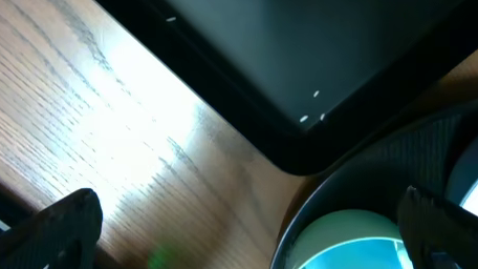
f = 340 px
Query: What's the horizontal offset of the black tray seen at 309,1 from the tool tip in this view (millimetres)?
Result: right 40 mm
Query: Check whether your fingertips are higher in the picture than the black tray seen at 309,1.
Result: no
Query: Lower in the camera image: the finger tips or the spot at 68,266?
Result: the spot at 68,266
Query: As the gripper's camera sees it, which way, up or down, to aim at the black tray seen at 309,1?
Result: up
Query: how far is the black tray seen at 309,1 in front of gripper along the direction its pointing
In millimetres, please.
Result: 160 mm
